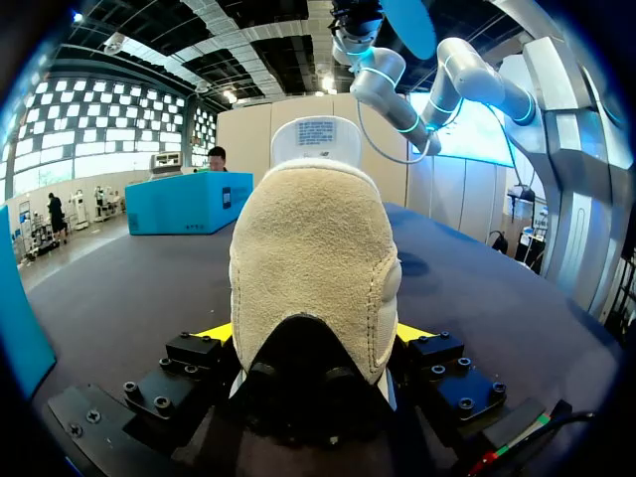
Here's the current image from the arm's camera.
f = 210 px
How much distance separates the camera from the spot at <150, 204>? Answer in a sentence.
Seen from the camera, the spot at <150, 204> lies at a depth of 15.7 in.
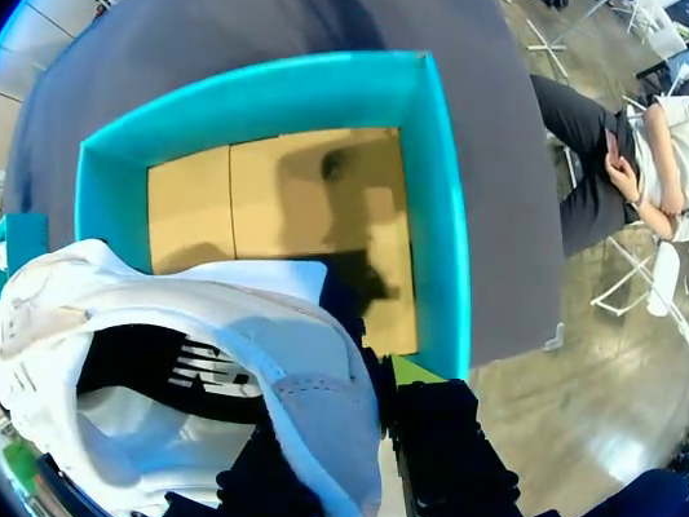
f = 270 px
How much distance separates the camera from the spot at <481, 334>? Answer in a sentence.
Seen from the camera, the spot at <481, 334> lies at a depth of 12.8 in.
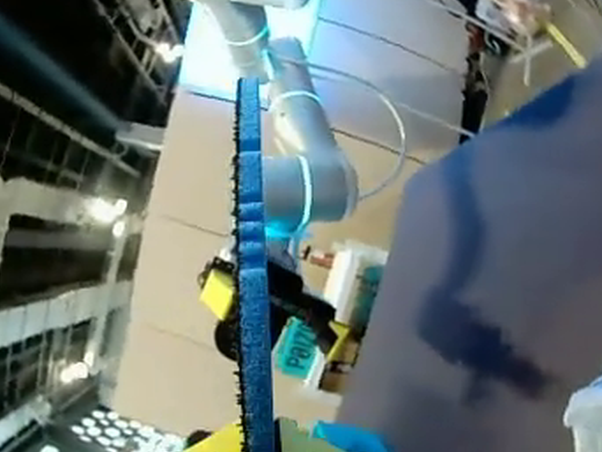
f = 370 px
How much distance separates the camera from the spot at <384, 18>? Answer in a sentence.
Seen from the camera, the spot at <384, 18> lies at a depth of 91.2 in.
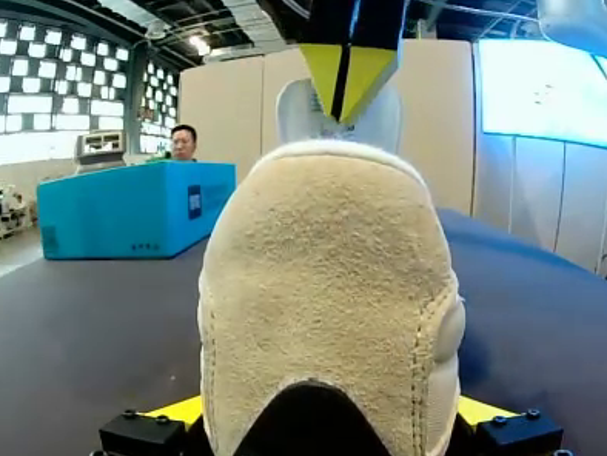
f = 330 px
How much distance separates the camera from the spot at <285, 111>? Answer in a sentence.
Seen from the camera, the spot at <285, 111> lies at a depth of 6.1 in.
